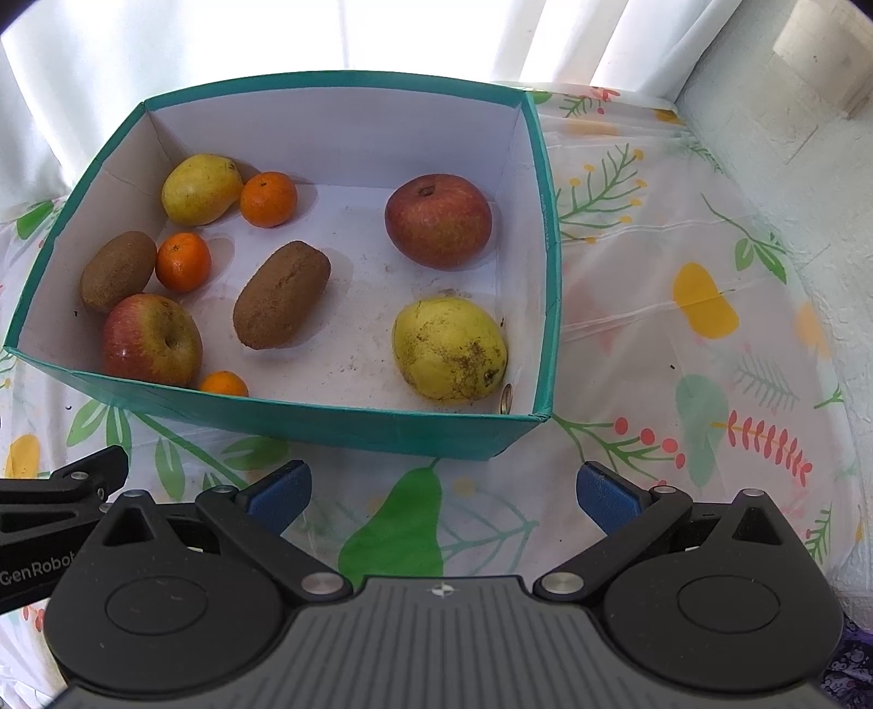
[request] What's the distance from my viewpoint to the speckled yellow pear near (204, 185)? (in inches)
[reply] 9.3
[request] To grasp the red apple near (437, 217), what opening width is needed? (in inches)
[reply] 2.5
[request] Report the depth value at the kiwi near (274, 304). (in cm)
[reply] 22.0
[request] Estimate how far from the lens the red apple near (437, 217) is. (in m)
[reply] 0.231
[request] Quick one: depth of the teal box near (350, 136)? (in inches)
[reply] 9.7
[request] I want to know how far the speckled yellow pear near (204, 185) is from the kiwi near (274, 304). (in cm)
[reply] 12.2
